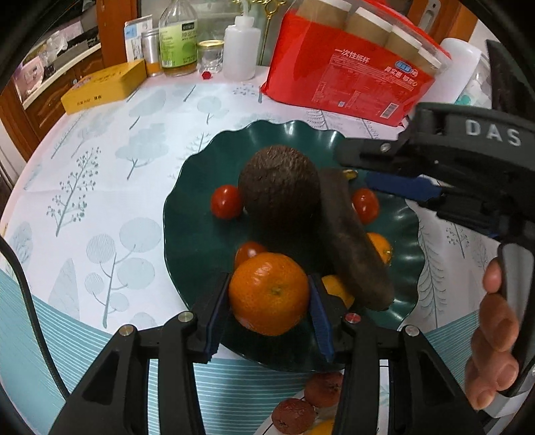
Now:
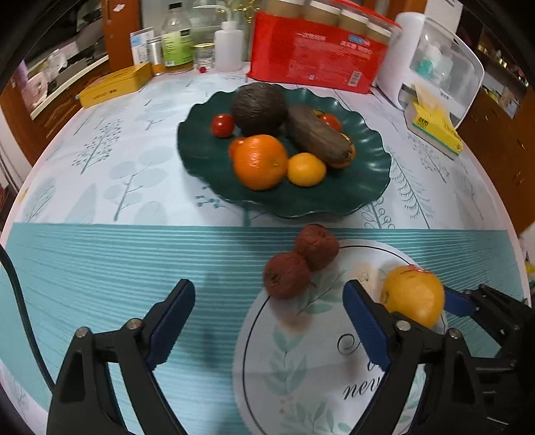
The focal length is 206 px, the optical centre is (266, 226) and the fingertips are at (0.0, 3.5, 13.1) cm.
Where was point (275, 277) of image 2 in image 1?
[284, 424]
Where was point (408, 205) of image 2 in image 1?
[423, 306]
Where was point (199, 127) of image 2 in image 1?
[194, 199]
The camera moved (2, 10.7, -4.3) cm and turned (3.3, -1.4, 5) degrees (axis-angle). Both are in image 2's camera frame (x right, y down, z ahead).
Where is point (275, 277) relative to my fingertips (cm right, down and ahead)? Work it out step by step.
In image 1: (284, 424)
Lens distortion: too large to triangulate
Depth ≈ 12.5 cm
Right of the camera = (x − centre x) × depth / focal length = (275 − 266) × 12.5 / 206 = 0.5 cm
Down from the camera = (y − centre y) × depth / focal length = (277 − 226) × 12.5 / 206 = 3.1 cm
Offset = (right, down, depth) − fingertips = (0.5, 3.1, 12.5) − (0.0, 3.5, 13.1) = (0.5, -0.4, -0.6) cm
Is that point where the fingertips would close? yes
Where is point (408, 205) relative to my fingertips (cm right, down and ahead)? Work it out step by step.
In image 1: (423, 306)
Lens distortion: too large to triangulate
Depth ≈ 19.9 cm
Right of the camera ≈ 16.6 cm
Down from the camera ≈ -2.5 cm
Offset = (right, down, depth) − fingertips = (16.6, -2.5, 19.9) − (0.0, 3.5, 13.1) = (16.6, -6.0, 6.8) cm
Is that point where the fingertips would close? no
